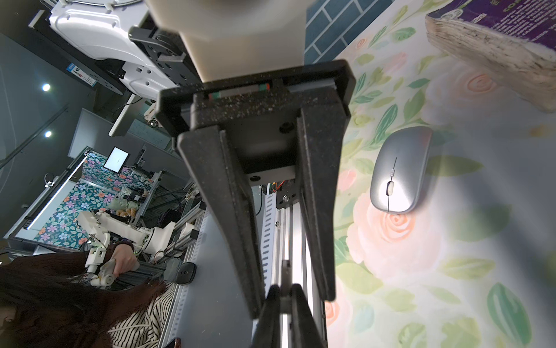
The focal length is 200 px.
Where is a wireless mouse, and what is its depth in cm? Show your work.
Location: (400, 168)
Edge pixels: (391, 213), (407, 128)
Size in the image = sqrt((407 - 391)**2 + (213 - 128)**2) = 86 px
Actual size ~ 10.9 cm
Distance from the camera = focal length * actual size / size in the image = 200 * 10.9 / 86 = 25.3 cm
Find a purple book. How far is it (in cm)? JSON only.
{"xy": [496, 44], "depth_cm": 21.3}
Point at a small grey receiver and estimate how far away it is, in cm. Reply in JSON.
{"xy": [285, 273], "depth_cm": 9.6}
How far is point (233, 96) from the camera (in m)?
0.085
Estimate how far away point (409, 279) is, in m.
0.203
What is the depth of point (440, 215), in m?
0.206
